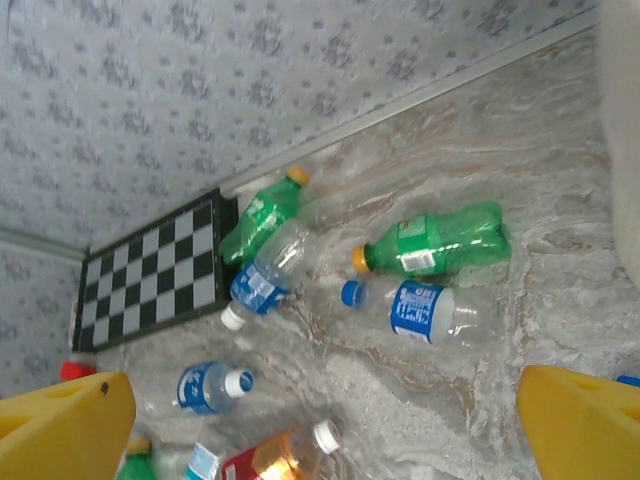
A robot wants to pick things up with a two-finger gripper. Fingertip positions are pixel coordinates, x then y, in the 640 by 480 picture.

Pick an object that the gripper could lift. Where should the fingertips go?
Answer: [[214, 419], [218, 356]]

